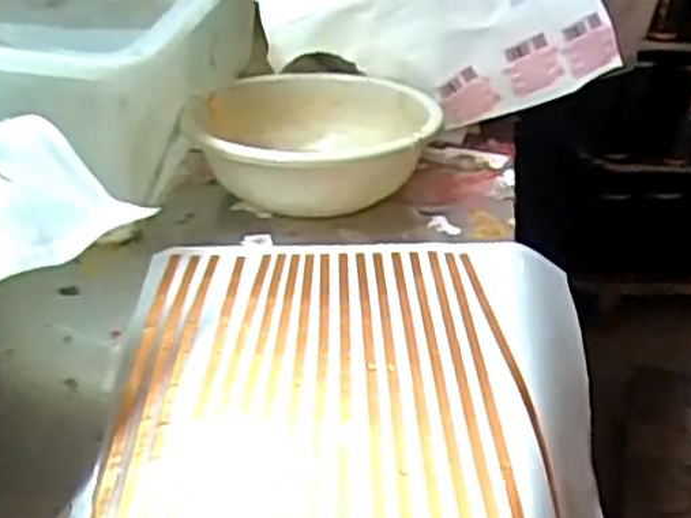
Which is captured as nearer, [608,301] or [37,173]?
[37,173]

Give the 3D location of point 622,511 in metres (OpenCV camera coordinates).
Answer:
(0.334, 0.305, 1.059)

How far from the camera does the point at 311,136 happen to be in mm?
761

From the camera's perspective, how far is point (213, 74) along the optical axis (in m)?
0.756

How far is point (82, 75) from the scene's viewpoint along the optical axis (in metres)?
0.497

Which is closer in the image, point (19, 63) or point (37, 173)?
point (37, 173)

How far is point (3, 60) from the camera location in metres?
0.498

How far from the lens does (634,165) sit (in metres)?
1.452

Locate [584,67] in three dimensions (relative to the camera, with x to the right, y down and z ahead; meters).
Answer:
(0.197, -0.158, 0.723)

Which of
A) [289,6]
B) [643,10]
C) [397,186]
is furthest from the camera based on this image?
[643,10]

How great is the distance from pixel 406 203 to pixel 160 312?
228 millimetres

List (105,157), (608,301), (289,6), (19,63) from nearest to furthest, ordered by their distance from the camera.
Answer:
(19,63) < (105,157) < (289,6) < (608,301)

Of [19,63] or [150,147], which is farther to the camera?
[150,147]

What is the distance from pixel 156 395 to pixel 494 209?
1.025 feet

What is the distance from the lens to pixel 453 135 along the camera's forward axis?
2.472 ft

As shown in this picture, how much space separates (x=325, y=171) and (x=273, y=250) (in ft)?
0.214

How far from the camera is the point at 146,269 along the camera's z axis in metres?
0.586

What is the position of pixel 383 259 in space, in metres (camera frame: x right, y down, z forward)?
(0.026, 0.000, 0.601)

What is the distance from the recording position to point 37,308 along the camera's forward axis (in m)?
0.515

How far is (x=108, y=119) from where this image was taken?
0.554 m

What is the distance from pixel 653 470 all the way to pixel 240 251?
2.466 ft

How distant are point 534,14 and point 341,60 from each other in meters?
0.163

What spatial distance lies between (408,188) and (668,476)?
0.655m
